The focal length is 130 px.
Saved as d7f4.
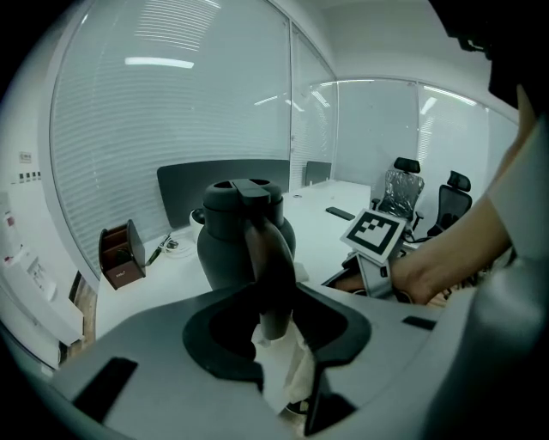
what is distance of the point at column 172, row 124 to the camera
343mm
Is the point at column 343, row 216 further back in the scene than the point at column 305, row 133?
no
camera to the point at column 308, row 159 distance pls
1164mm
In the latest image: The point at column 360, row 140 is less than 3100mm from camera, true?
yes
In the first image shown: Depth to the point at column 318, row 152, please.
1304mm
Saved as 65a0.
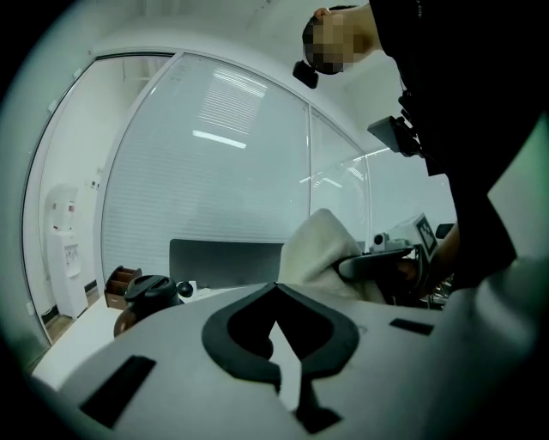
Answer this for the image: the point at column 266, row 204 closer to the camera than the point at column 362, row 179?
yes
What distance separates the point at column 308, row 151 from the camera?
1006mm
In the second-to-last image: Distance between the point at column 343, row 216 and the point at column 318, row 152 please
1039mm
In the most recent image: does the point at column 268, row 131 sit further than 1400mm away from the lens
no
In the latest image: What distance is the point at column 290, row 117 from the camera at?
925mm
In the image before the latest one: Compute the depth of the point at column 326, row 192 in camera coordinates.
1056mm
